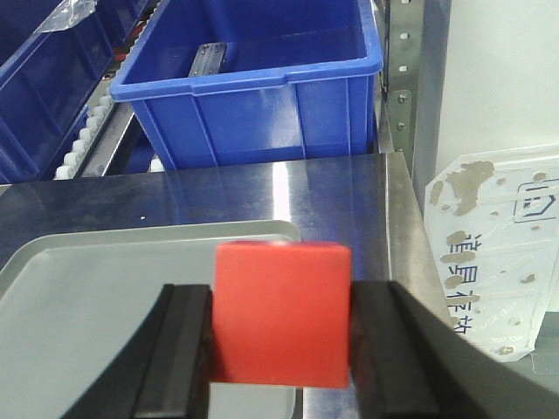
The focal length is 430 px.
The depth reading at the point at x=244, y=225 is forty-nine centimetres.
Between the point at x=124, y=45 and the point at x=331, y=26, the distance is forty-nine centimetres.
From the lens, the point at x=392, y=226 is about forty-seven centimetres away.
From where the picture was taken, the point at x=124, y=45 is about one hundred three centimetres away.
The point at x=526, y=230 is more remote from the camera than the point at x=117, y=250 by forty centimetres.
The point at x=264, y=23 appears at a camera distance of ninety-one centimetres.
